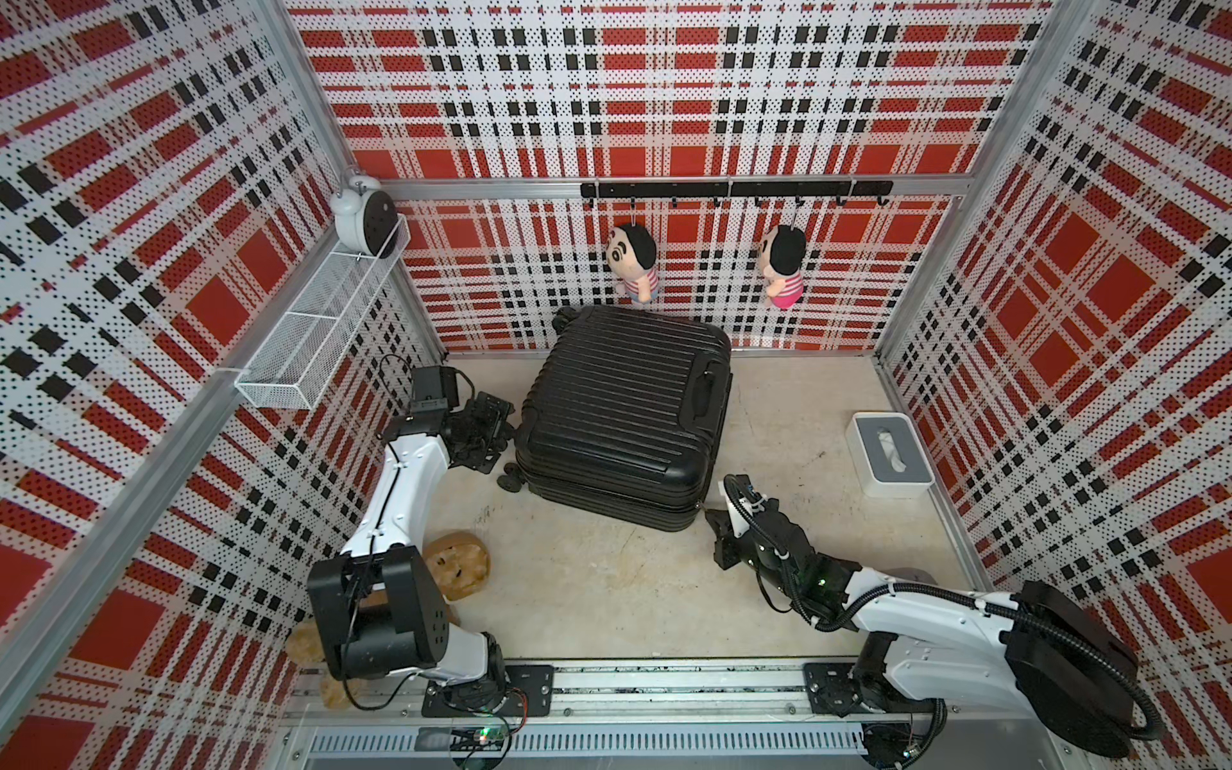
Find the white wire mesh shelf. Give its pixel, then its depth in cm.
(298, 361), 70.5 cm
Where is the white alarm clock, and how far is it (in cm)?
(366, 216), 79.5 cm
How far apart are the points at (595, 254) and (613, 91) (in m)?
0.33
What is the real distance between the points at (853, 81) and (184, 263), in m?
1.02
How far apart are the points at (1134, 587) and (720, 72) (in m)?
0.98
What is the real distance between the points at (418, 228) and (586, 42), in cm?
50.6
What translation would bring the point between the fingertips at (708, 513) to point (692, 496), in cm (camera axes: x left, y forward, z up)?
2.8, -0.9, 3.2
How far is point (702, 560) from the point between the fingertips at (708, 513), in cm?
11.5
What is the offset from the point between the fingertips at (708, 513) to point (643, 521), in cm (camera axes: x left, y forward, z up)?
11.5, 6.7, -3.3
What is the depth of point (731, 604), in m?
0.84
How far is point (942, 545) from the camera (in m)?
0.92
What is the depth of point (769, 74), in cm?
78.6
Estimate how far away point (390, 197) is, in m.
0.87
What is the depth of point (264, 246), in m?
0.72
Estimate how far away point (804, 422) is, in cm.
109.8
